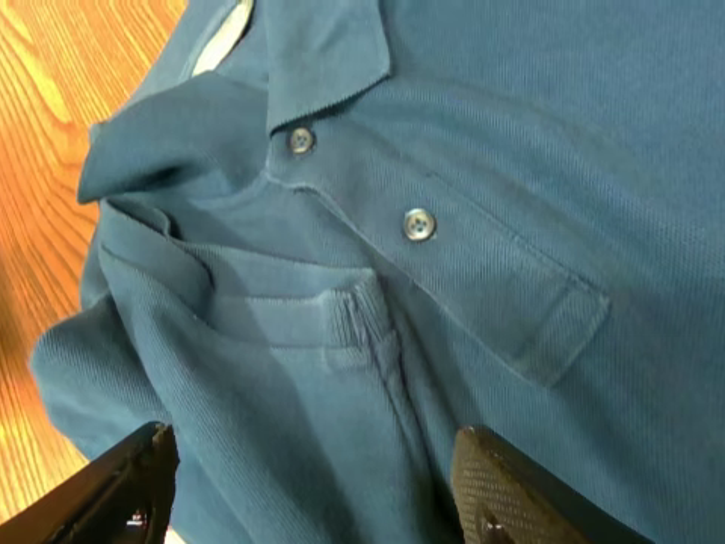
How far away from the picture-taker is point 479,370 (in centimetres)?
17.0

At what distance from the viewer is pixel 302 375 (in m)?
0.18

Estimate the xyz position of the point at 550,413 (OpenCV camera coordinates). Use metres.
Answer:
(0.058, 0.044, 0.158)

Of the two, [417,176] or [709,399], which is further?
[417,176]

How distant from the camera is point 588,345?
0.16 meters

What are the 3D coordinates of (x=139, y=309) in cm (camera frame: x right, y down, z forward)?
(-8.8, 1.5, 18.5)

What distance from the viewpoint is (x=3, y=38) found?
0.35 m

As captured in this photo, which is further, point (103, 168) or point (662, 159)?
point (103, 168)

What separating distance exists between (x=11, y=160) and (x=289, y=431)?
0.29m

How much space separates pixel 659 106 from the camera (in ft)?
0.53

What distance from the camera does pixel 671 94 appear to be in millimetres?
160

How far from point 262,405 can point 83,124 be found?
22.3 cm

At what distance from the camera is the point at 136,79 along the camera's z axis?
10.71 inches

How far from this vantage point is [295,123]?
0.20m

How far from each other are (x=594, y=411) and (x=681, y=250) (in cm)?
5.4

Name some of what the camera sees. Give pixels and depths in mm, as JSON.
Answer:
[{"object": "collar", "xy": [317, 61], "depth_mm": 197}, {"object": "clothes", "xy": [544, 136], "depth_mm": 173}]

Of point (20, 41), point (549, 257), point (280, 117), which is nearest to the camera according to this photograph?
point (549, 257)

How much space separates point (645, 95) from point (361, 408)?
13.4 cm
